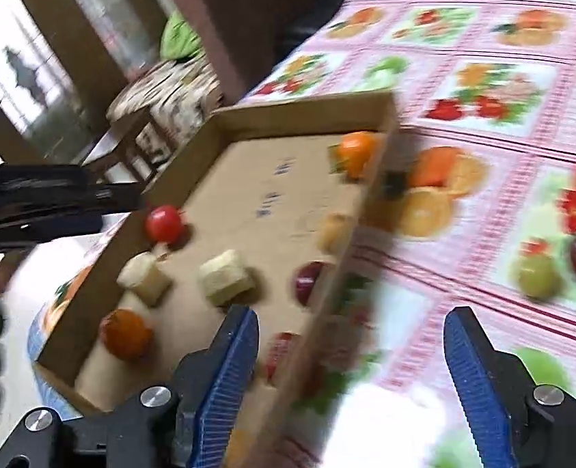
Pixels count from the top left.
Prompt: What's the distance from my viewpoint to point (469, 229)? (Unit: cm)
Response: 23.7 cm, roughly.

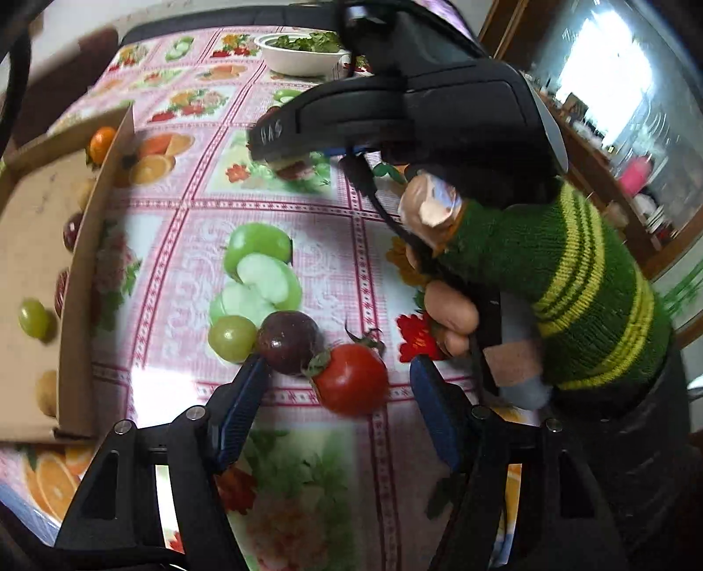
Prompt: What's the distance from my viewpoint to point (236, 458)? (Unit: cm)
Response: 6.9 cm, roughly.

